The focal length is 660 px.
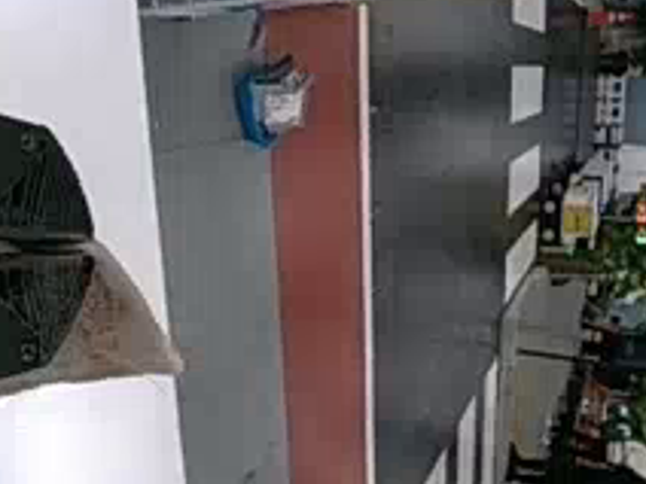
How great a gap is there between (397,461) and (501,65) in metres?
3.660

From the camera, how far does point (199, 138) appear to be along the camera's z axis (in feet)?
6.639

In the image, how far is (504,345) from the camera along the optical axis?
6875 millimetres

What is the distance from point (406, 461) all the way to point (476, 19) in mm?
3290

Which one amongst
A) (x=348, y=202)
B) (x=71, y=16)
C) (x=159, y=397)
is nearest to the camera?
(x=71, y=16)

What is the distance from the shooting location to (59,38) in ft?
1.762

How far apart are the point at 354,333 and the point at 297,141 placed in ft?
3.766

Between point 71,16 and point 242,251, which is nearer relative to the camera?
point 71,16

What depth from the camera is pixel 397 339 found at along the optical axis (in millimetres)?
3909

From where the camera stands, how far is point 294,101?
2243 mm

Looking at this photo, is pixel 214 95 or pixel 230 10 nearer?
pixel 230 10

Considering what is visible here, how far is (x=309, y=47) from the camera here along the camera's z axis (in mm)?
2638

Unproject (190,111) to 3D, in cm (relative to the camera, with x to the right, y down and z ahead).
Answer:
(-39.6, -39.1, 197.1)

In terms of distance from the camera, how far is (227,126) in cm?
215.6

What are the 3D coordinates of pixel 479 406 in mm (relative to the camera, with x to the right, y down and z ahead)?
(1474, 1551, 6210)

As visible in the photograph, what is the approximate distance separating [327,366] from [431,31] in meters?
2.224

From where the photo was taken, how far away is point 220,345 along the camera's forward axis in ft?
7.280

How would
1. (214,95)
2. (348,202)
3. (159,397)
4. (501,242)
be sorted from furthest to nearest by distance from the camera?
(501,242) > (348,202) > (214,95) > (159,397)

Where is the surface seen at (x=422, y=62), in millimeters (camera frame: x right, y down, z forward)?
(590, -1073, 3954)

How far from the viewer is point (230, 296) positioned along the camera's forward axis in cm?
224.7

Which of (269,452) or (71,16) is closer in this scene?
(71,16)

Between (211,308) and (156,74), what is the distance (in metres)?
0.764

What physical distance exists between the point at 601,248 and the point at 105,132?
930.0 cm
